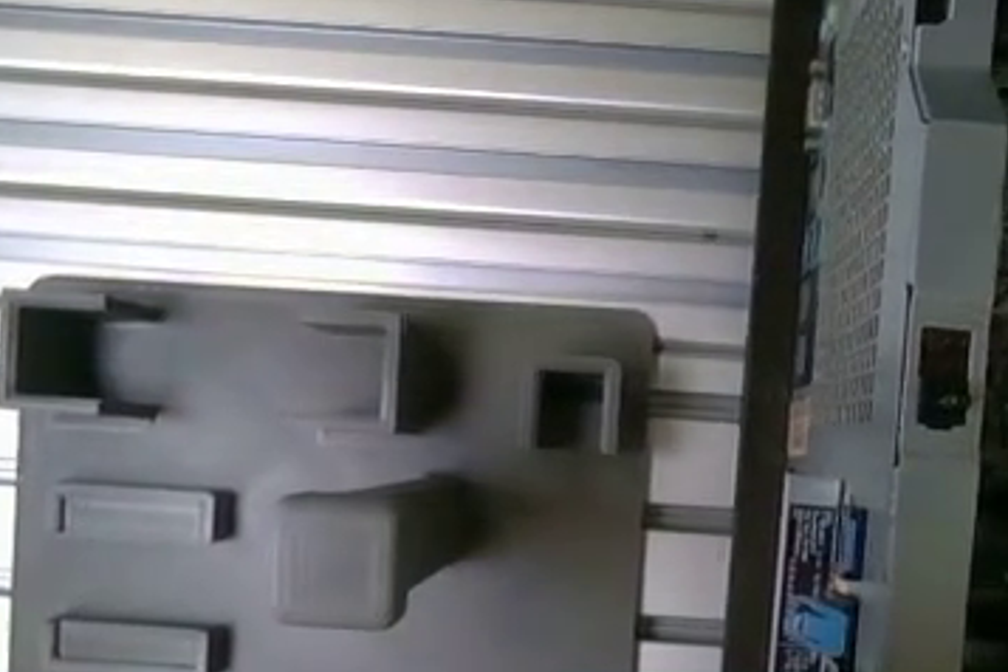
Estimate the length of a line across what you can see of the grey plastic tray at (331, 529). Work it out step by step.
Real span ≈ 21.6 cm
Edges: (15, 573), (635, 607)
Span in pixels = √((635 - 15)² + (607 - 573)²) = 621 px
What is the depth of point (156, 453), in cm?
38.4
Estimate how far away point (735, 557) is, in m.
0.377
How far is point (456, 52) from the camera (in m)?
0.385
